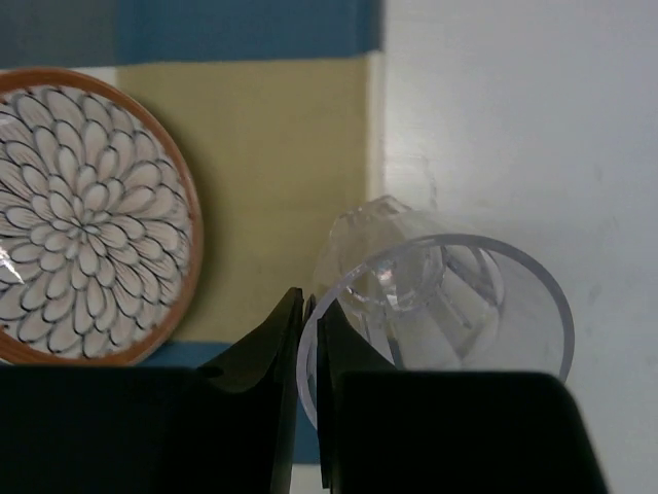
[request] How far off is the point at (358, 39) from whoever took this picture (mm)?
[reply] 263 millimetres
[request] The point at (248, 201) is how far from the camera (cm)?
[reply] 28.4 centimetres
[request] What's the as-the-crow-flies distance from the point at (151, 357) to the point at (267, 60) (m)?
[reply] 0.233 metres
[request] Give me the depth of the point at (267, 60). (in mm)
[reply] 271 millimetres
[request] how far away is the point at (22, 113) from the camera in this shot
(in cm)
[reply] 27.4 centimetres
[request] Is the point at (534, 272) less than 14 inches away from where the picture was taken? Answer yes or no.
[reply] Yes
